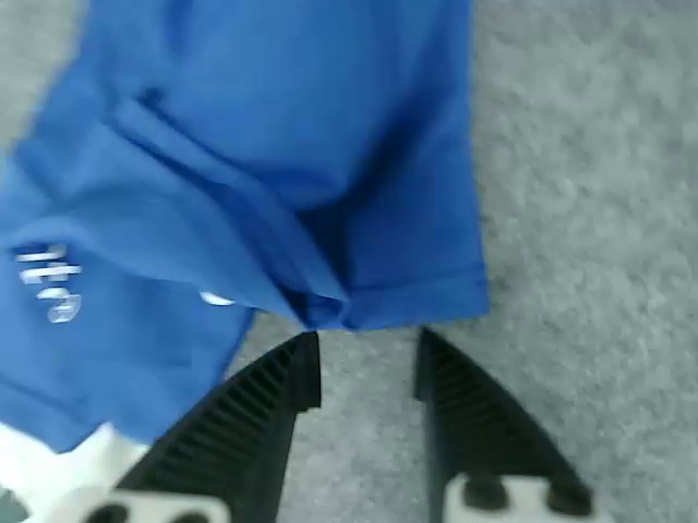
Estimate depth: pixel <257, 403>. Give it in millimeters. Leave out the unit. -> 103
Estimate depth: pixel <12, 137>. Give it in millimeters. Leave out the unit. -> 231
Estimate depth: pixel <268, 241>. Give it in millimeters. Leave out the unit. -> 205
